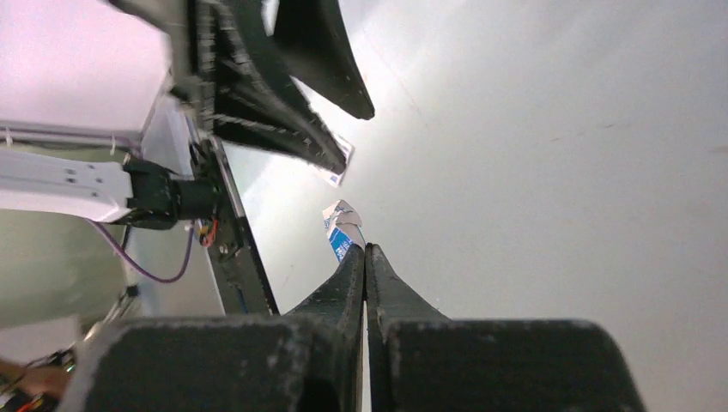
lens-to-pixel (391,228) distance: 36.1 cm
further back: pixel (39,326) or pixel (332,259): pixel (39,326)
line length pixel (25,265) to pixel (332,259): 199.2 cm
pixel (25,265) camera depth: 167.7 cm
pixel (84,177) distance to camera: 41.8 cm
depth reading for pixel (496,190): 29.0 cm
